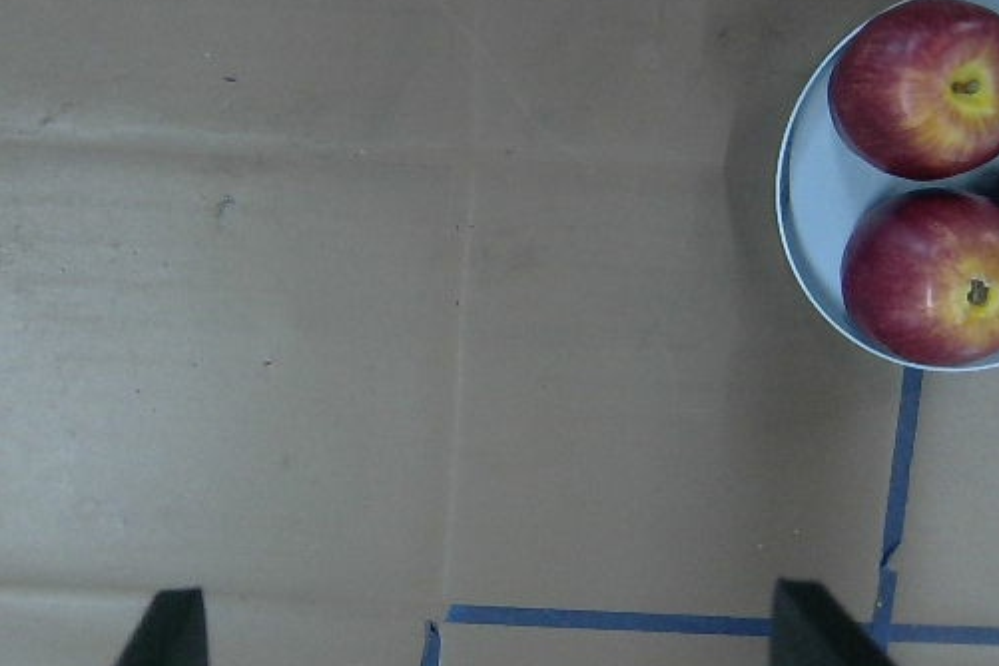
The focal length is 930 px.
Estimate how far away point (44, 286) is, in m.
0.46
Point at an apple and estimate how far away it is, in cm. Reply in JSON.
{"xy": [932, 84], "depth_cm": 38.4}
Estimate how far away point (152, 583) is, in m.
0.48
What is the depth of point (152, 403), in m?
0.47
